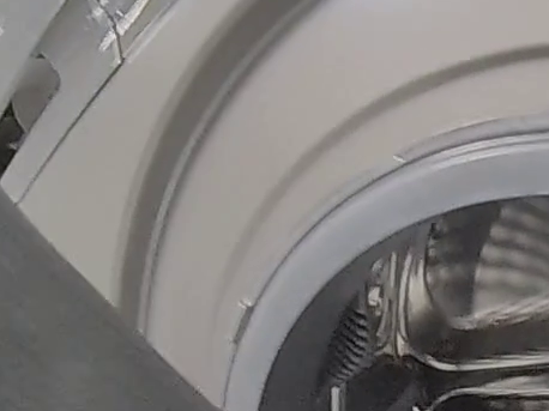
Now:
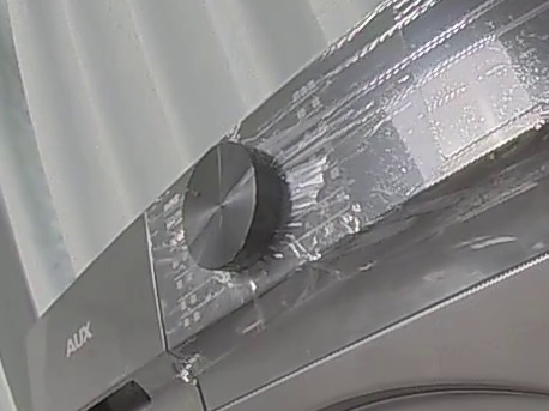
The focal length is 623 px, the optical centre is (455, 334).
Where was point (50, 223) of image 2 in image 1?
hidden
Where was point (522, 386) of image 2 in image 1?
out of view
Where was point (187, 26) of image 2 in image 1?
out of view
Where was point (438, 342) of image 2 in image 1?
out of view
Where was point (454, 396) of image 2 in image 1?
out of view
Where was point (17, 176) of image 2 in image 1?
out of view
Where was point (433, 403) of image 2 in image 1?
out of view
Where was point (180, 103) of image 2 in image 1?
out of view
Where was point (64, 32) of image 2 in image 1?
out of view
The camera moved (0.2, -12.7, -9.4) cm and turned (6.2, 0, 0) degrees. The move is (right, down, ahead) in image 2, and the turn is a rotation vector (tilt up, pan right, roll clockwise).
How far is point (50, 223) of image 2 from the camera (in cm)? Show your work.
In image 1: hidden, so can't triangulate
Estimated depth ≈ 124.3 cm
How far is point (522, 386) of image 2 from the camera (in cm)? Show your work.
In image 1: out of view, so can't triangulate
Estimated depth ≈ 23.8 cm
